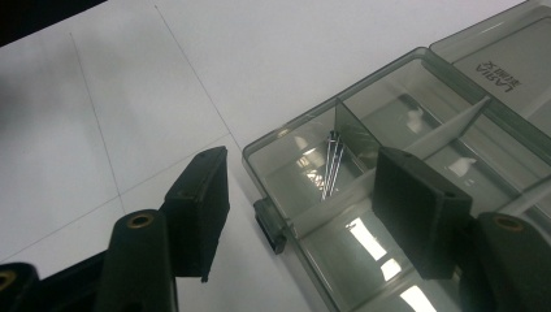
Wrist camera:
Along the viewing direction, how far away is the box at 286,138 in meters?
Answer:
It's 0.17 m away.
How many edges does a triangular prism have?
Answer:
Nine edges
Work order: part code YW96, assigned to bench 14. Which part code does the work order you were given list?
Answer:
The work order lists part code YW96.
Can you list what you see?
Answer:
A divided organizer, thin metal pins, a white lined surface and black gripper fingers.
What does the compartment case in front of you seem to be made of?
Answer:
It seems to be made of clear, slightly tinted plastic.
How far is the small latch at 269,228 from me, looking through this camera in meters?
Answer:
0.15 m, roughly.
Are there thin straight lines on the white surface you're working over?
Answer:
Yes, thin straight lines run across the white surface.
